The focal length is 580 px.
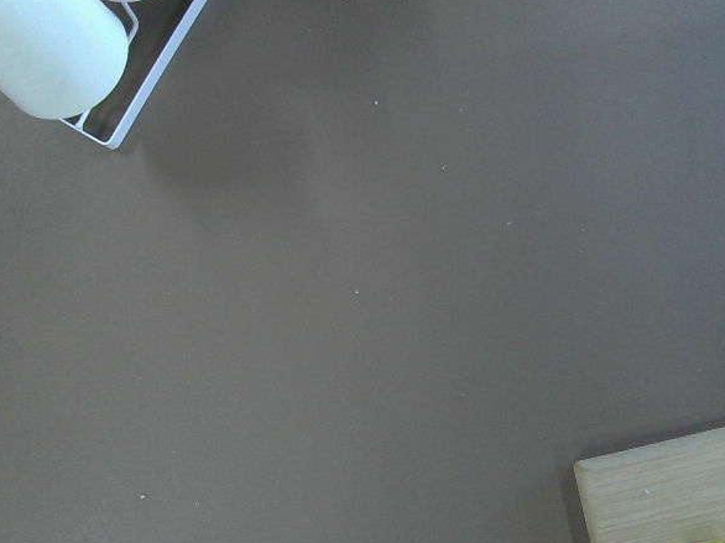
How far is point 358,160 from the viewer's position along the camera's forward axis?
0.406 metres

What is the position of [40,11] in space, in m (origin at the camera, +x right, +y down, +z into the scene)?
(-0.150, -0.121, 0.263)

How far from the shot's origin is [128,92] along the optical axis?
40.5 cm

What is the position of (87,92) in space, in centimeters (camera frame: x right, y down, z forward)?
(-14.9, -9.7, 30.6)

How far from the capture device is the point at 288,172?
0.406 metres

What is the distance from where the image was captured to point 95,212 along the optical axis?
0.405 m

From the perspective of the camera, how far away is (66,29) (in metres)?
0.277

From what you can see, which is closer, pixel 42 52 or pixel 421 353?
pixel 42 52

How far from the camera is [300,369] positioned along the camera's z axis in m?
0.403

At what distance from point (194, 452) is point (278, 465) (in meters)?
0.060

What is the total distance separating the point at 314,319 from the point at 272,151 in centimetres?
12.3

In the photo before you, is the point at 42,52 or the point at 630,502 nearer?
the point at 42,52

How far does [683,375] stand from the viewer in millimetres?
404

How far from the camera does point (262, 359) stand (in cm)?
40.3

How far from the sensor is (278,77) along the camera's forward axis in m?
0.408

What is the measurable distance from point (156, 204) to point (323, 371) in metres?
0.167

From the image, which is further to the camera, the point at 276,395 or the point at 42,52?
the point at 276,395

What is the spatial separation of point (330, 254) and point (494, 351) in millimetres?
133

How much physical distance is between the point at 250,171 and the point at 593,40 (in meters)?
0.260

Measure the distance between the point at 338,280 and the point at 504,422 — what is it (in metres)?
0.152

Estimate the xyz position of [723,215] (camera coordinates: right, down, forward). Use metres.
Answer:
(0.252, -0.039, 0.406)
